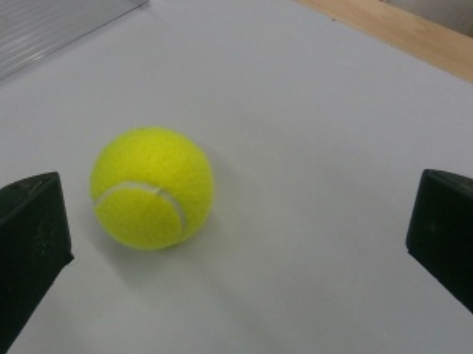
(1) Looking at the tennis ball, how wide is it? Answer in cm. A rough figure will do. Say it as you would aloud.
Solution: six centimetres
